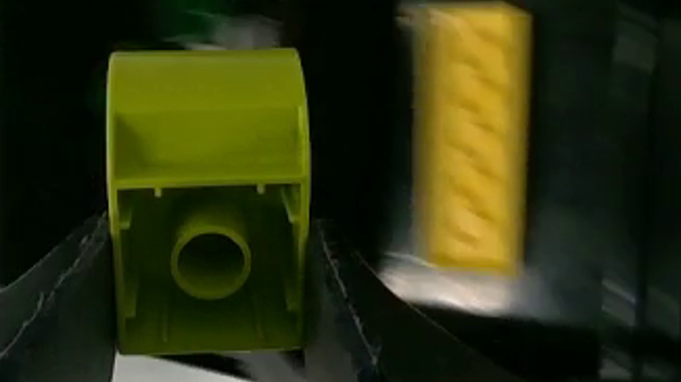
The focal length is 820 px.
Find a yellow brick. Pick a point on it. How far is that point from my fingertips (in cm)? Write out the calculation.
Where the fingertips would meet: pixel (212, 240), depth ~ 14.9 cm
Yellow brick: pixel (473, 46), depth ~ 29.1 cm
Forward = object depth - fingertip depth = 29.1 - 14.9 = 14.2 cm
Right of the fingertips ~ 8.7 cm
Down from the fingertips ~ -5.1 cm
Total distance = sqrt(forward**2 + right**2 + down**2) = sqrt(14.2**2 + 8.7**2 + (-5.1)**2) = 17.4 cm
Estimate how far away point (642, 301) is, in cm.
21.1
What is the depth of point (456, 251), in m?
0.299
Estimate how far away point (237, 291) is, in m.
0.133
